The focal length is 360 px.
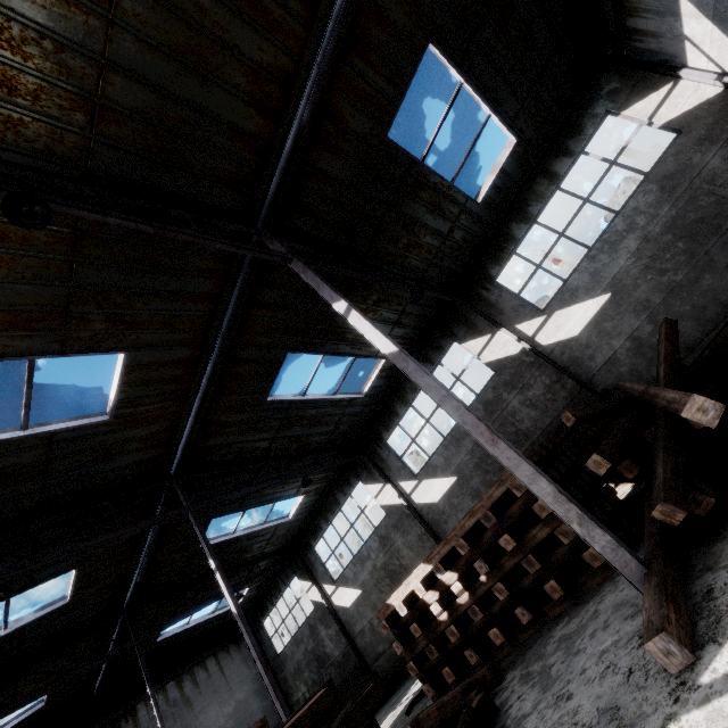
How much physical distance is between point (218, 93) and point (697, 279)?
11.7 m

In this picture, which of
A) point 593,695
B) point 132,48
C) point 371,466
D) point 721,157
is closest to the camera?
point 593,695

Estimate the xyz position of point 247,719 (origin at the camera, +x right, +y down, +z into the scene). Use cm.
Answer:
(-631, 1923, 1969)

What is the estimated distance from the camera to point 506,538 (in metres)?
6.27

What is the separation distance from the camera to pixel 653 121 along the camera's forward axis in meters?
9.82

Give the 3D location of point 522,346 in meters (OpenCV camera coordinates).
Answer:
(5.30, -0.59, 12.15)

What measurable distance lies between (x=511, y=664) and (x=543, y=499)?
3.62 metres

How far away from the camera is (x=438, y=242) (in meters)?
11.5

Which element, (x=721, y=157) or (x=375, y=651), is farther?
(x=375, y=651)

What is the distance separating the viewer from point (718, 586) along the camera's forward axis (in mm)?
3172

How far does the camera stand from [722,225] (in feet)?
29.6

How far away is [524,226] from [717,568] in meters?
10.9

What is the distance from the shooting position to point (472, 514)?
6852mm

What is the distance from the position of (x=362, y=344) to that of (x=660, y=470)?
9337 millimetres

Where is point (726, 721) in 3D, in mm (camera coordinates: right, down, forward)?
(2092, 2065, 2102)

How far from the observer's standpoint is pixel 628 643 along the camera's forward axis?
3605mm

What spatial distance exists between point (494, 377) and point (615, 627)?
9.23 m

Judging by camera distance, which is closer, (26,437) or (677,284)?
(26,437)

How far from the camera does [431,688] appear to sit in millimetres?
7328

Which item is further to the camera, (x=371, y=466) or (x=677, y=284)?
(x=371, y=466)

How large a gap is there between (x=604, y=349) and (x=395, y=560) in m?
11.8

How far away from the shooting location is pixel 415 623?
296 inches

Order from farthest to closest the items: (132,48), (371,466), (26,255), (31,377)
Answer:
1. (371,466)
2. (31,377)
3. (26,255)
4. (132,48)
